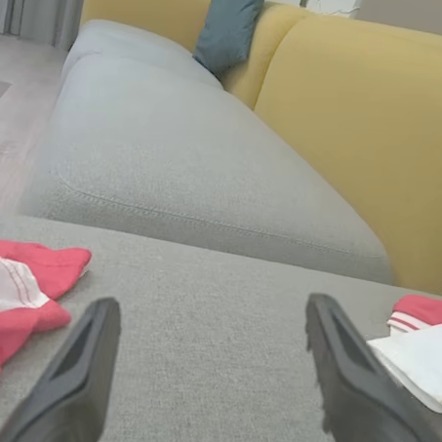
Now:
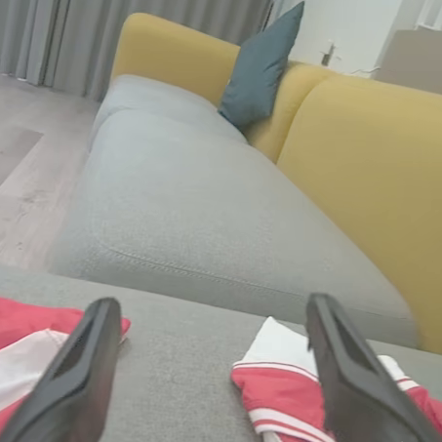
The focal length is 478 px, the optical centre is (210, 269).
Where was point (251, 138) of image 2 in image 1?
[227, 83]
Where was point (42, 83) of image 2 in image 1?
[8, 31]
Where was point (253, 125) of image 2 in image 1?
[229, 70]
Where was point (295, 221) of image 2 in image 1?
[270, 163]
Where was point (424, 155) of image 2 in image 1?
[402, 92]
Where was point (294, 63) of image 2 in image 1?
[270, 4]
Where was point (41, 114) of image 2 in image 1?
[8, 64]
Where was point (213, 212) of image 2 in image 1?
[184, 153]
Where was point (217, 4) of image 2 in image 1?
out of view
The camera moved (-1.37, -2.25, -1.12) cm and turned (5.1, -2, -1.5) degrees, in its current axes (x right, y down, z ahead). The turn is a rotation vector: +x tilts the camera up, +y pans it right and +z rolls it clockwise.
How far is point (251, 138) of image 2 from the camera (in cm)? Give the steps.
Match in image 1: (227, 83)
Lens distortion: small
Corrected for the turn = (227, 83) rotated by (-5.1, 2, 1.5) degrees = (247, 131)
Parallax in y = 131 - 138 = -7 px, too small to triangulate
Estimated depth ≈ 193.3 cm
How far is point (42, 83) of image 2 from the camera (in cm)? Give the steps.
Match in image 1: (8, 31)
Lens distortion: small
Corrected for the turn = (8, 31) rotated by (-5.1, 2, 1.5) degrees = (40, 80)
Parallax in y = 80 - 83 = -3 px, too small to triangulate
Estimated depth ≈ 339.5 cm
